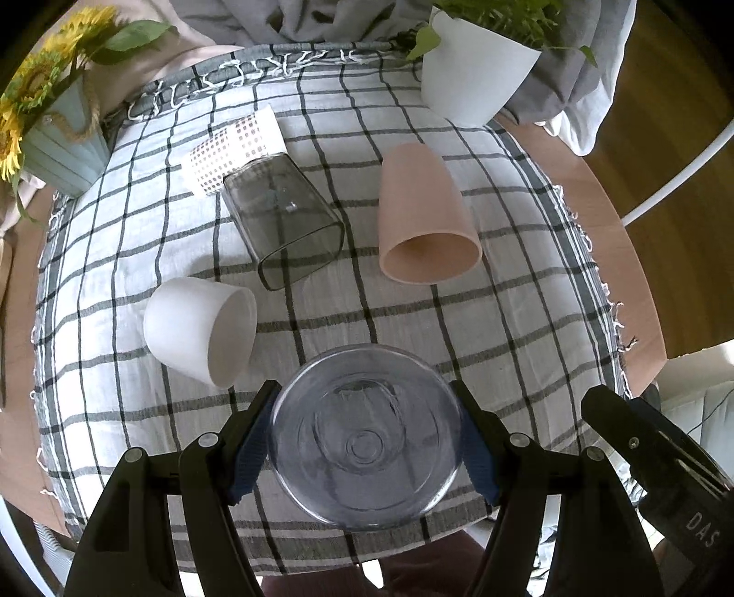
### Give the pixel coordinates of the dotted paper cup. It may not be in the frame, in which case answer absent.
(x=234, y=149)

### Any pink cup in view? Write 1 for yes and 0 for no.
1

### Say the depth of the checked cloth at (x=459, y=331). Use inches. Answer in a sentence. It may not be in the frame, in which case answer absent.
It's about 8.8 inches away.

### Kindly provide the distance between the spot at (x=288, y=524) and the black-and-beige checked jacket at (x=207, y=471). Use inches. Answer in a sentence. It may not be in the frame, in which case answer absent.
absent

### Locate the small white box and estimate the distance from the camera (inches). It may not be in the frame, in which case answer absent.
absent

